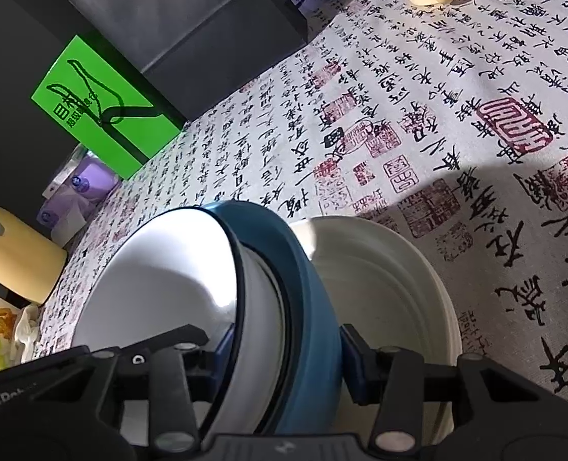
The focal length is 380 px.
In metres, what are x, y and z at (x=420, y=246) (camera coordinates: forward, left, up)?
(0.219, -0.083, -0.010)

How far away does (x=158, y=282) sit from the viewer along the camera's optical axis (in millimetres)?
171

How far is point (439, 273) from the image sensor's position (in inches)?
7.83

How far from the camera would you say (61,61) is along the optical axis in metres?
0.561

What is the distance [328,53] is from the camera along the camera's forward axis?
0.480 meters

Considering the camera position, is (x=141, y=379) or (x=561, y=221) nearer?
(x=141, y=379)

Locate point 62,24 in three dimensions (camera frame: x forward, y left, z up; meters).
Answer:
(2.437, 1.876, 1.771)

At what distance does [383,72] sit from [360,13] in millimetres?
235

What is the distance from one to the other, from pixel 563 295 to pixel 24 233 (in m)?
0.882

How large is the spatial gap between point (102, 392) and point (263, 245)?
0.086 metres

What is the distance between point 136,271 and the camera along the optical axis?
0.171m

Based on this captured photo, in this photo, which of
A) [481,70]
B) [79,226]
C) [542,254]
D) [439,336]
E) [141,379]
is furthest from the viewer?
[79,226]

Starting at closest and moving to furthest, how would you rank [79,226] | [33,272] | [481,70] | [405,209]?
1. [405,209]
2. [481,70]
3. [33,272]
4. [79,226]

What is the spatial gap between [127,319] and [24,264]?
0.686 m

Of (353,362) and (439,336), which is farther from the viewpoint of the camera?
(439,336)

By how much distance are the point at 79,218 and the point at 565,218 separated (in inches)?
34.65

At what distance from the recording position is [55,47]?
2319mm

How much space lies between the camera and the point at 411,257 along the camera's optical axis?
0.171 meters

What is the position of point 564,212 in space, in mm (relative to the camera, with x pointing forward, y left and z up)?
(165, -155, 11)

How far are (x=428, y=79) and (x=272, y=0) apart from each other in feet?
1.065

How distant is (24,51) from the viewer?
2.237 meters

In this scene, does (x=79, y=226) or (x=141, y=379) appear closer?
(x=141, y=379)

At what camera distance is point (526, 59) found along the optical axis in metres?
0.242
